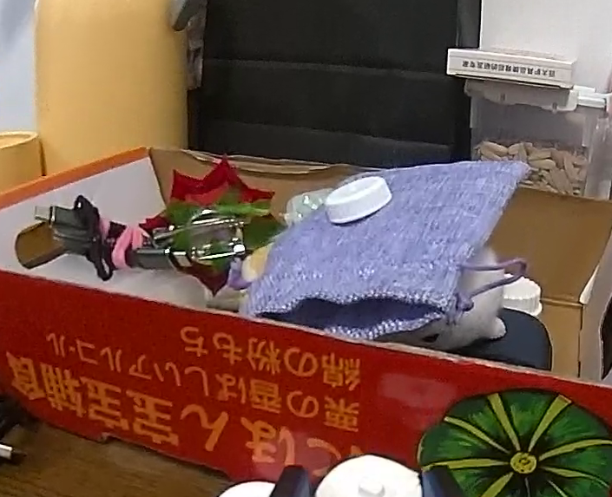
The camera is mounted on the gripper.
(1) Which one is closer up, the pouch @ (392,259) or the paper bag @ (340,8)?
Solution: The pouch
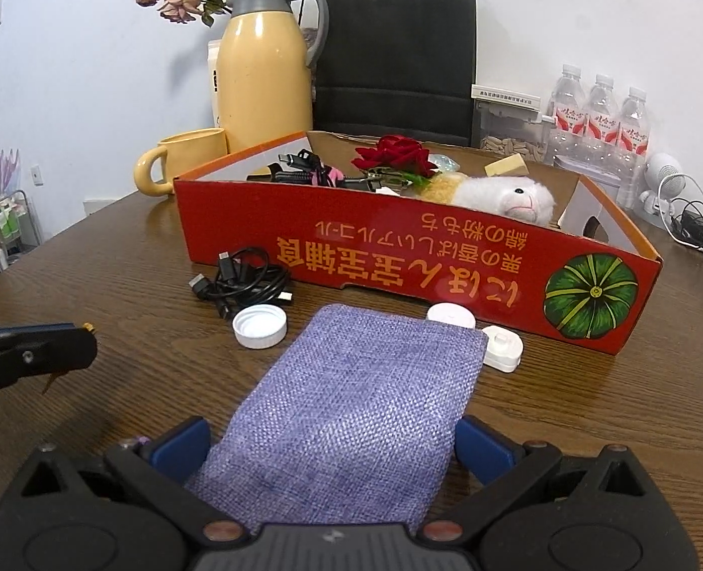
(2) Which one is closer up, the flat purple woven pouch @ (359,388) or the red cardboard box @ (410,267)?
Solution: The flat purple woven pouch
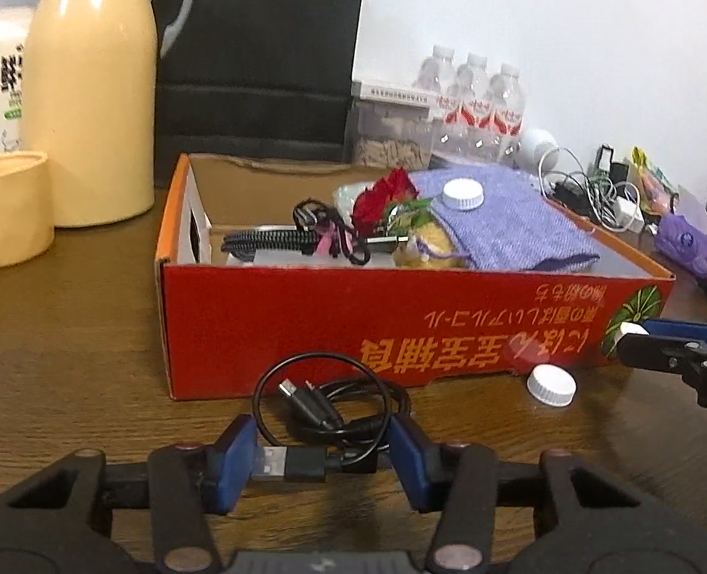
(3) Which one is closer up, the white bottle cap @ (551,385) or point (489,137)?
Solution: The white bottle cap @ (551,385)
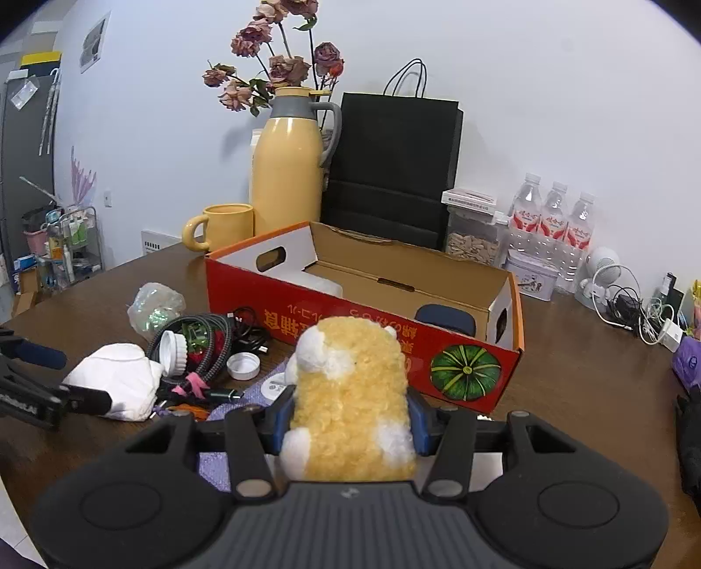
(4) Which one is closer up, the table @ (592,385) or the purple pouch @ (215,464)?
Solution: The purple pouch
